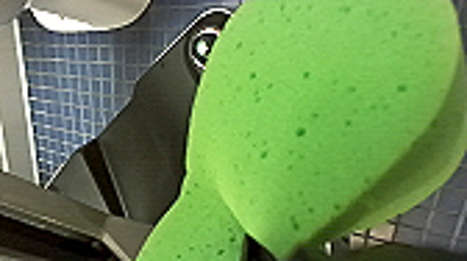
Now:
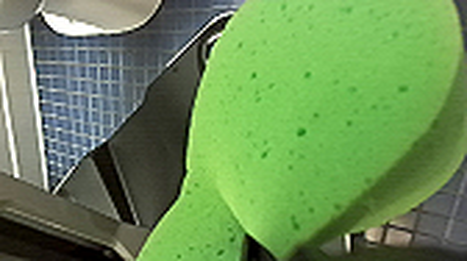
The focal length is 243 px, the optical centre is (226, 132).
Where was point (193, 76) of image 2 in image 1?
[179, 72]
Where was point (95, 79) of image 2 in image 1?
[86, 76]
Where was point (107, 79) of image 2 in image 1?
[98, 76]
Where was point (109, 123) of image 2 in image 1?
[101, 120]
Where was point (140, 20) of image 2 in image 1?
[129, 18]
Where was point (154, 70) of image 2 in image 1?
[144, 68]
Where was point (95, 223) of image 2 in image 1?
[83, 215]
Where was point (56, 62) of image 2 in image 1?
[46, 59]
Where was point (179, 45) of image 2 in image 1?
[167, 42]
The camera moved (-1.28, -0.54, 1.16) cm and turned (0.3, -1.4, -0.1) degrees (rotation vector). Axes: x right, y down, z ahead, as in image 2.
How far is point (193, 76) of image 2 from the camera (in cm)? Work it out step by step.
Same point in image 1: (179, 72)
Lens distortion: small
With the camera's turn undone = (179, 72) rotated by (-0.3, 1.4, 0.1) degrees = (185, 74)
Disparity in x = 185 - 193 = -8 px, too small to triangulate
Depth by eye: about 35.3 cm
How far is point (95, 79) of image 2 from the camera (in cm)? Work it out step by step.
Same point in image 1: (86, 76)
Lens distortion: small
With the camera's turn undone = (86, 76) rotated by (-0.3, 1.4, 0.1) degrees = (94, 78)
Disparity in x = 94 - 95 = -1 px, too small to triangulate
Depth by eye: about 81.7 cm
